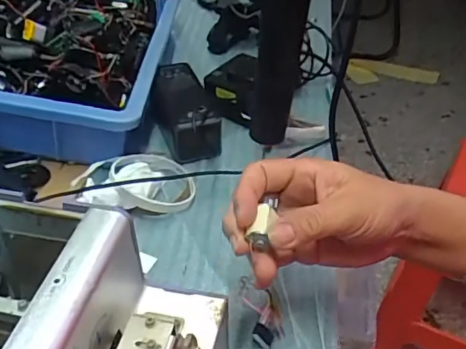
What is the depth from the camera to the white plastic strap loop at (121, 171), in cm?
49.2
